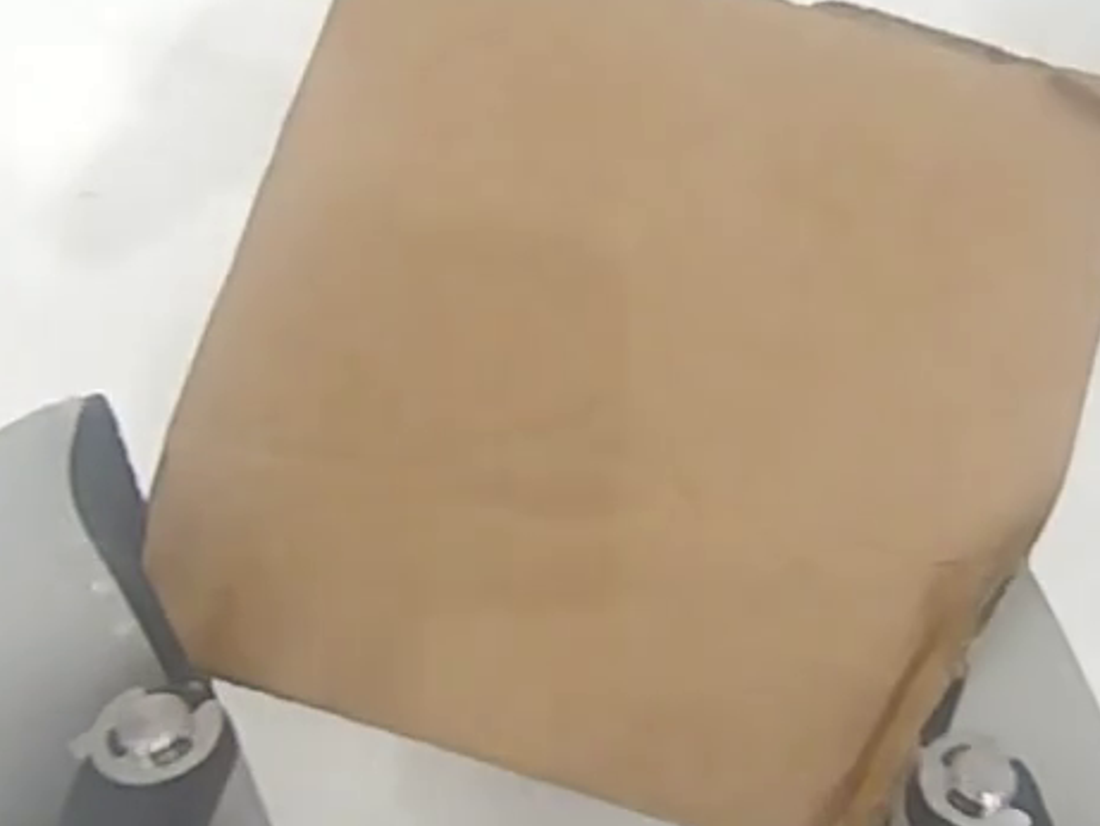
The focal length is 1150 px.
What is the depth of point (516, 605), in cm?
10.6
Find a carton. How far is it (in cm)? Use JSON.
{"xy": [647, 385], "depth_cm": 11.0}
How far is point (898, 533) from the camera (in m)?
0.110
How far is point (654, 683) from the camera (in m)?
0.106
